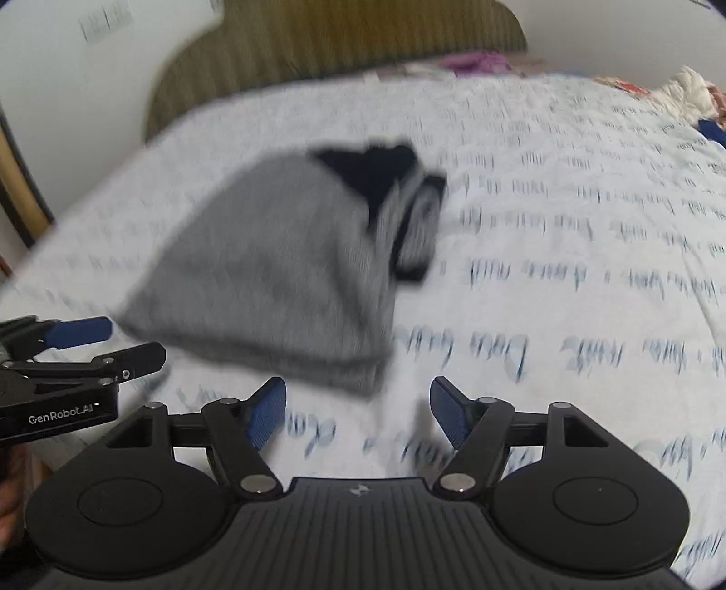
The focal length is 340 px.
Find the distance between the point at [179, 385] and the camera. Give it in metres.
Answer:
0.210 metres or so.
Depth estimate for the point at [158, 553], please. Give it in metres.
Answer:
Approximately 0.034 metres.
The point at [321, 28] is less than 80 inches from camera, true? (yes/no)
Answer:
Yes.
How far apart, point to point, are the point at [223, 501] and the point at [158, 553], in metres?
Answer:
Roughly 0.018 metres.
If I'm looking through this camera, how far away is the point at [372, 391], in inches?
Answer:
Its depth is about 7.1 inches.
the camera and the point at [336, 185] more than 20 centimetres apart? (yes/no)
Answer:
Yes.
